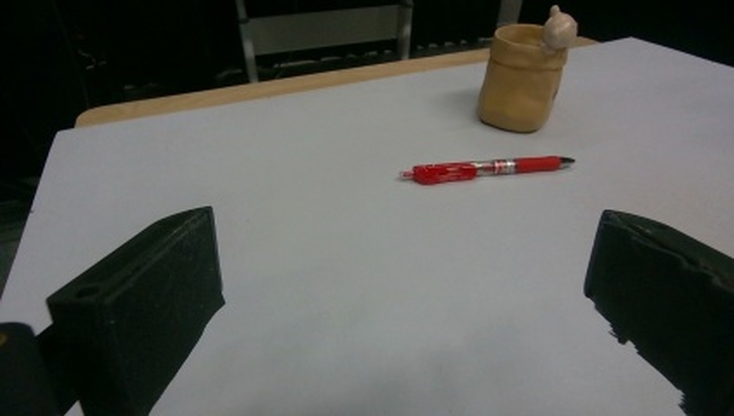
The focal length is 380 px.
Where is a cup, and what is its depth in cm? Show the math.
Pixel: (521, 84)
Opposite edges: (510, 129), (536, 24)
Size in the image = √((536 - 510)² + (129 - 24)²) = 108 px
True size ≈ 10.5 cm
Distance = focal length · true size / size in the image = 380 · 10.5 / 108 = 36.9 cm
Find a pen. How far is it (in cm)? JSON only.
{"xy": [459, 170], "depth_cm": 29.7}
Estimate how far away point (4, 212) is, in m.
1.168
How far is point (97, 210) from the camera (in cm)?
26.8
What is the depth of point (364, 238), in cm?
25.0
